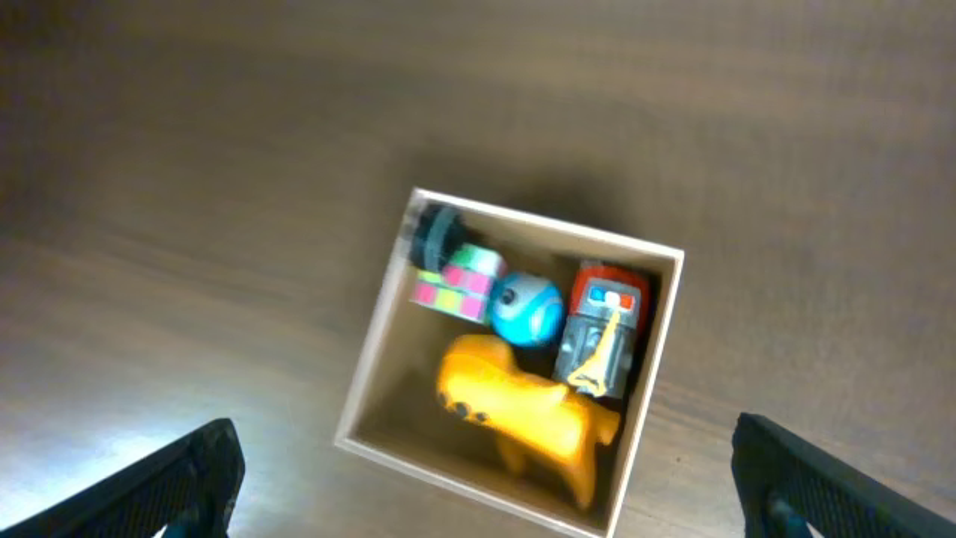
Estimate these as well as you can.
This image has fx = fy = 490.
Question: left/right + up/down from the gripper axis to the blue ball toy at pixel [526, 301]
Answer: 38 mm right, 104 mm down.

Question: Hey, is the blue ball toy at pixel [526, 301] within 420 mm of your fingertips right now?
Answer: Yes.

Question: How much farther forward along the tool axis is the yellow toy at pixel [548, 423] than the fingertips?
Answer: 185 mm.

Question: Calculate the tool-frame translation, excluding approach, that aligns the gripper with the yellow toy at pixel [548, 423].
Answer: 50 mm right, 163 mm down.

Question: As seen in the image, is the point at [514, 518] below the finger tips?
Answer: Yes.

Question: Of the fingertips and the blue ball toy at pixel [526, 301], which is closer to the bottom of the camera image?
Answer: The fingertips.

